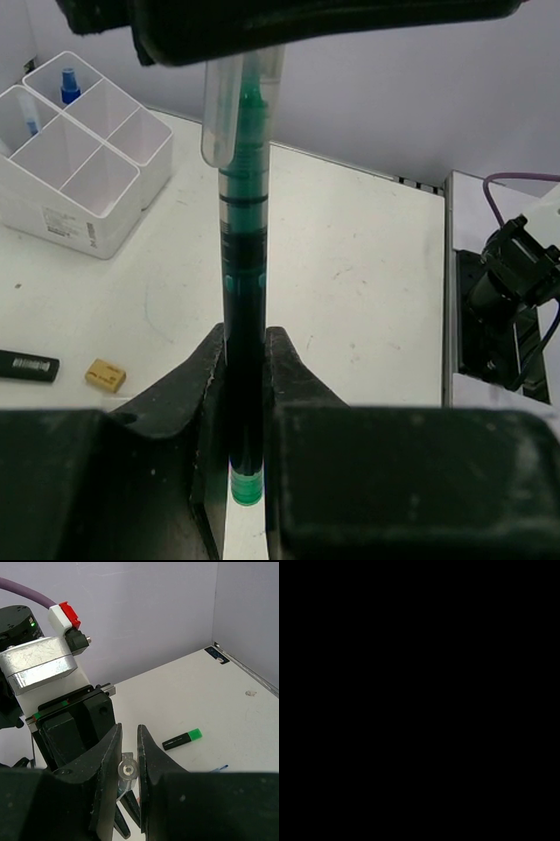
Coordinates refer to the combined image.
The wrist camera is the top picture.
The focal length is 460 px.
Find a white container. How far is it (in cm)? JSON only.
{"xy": [67, 156], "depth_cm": 54.8}
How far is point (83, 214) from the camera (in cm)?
48.4
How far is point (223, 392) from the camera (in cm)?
9.7
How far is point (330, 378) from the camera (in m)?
0.495
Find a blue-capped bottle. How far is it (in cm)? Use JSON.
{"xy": [70, 84], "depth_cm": 55.1}
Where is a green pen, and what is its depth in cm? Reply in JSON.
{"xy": [244, 268], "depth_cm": 9.8}
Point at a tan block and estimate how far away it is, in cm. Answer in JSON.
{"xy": [104, 373], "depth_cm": 44.2}
